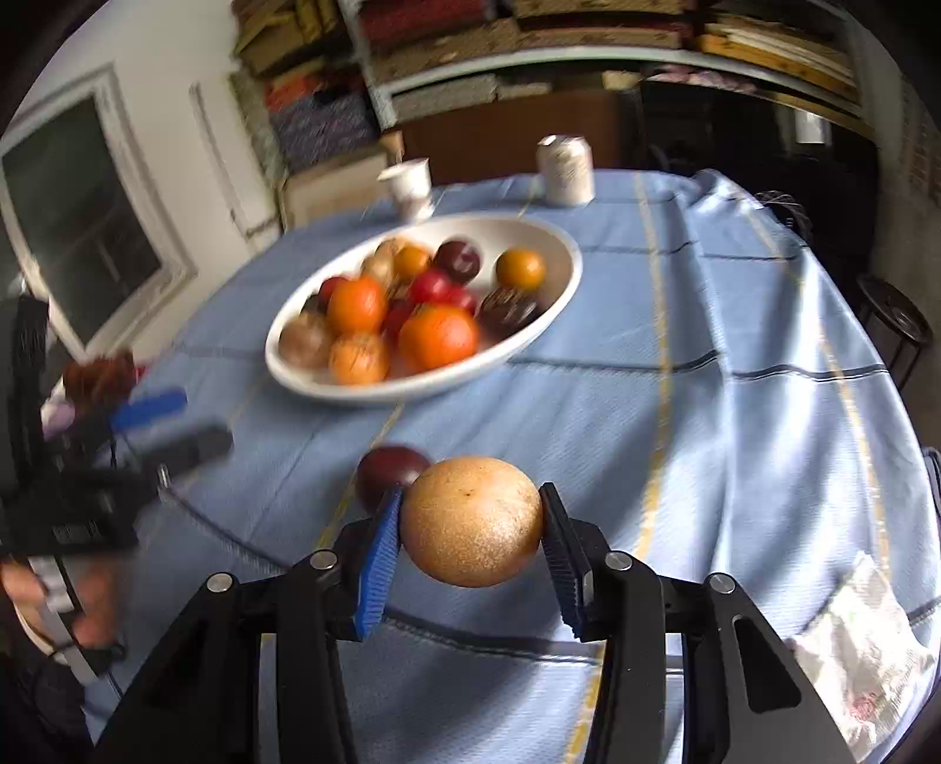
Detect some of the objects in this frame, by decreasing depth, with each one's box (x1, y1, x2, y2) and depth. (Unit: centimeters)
white paper cup: [378, 158, 433, 223], 44.0 cm
white can: [537, 135, 595, 206], 35.8 cm
white oval bowl: [265, 214, 582, 405], 32.7 cm
red fruit: [318, 276, 349, 310], 25.8 cm
red fruit: [383, 299, 416, 346], 23.5 cm
red fruit: [444, 284, 477, 316], 23.1 cm
red fruit: [409, 269, 452, 303], 21.7 cm

